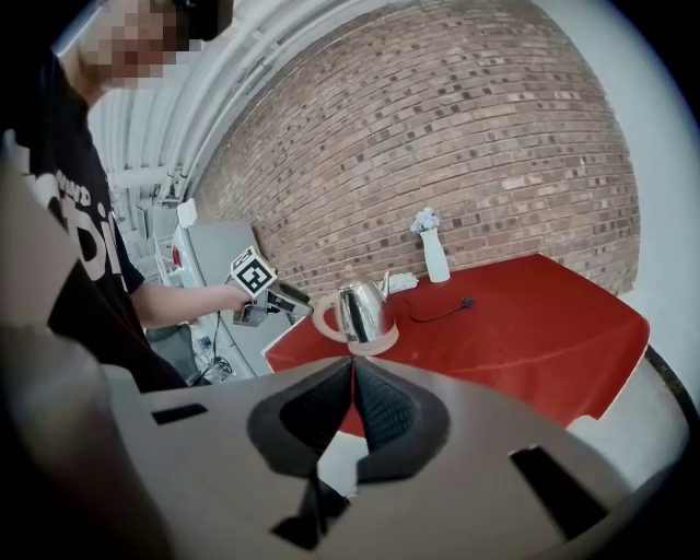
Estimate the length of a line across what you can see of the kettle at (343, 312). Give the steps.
Actual size ~ 20.3 cm
Opposite edges: (312, 317), (386, 306)
Size in the image = sqrt((386 - 312)**2 + (317 - 306)**2) = 75 px
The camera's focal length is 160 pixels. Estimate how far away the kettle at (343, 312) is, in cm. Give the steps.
Depth = focal length * actual size / size in the image = 160 * 20.3 / 75 = 43.3 cm
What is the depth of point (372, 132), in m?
0.696
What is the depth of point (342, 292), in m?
0.428
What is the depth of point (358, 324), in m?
0.424
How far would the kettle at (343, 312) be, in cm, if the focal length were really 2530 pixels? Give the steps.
Depth = focal length * actual size / size in the image = 2530 * 20.3 / 75 = 684.8 cm
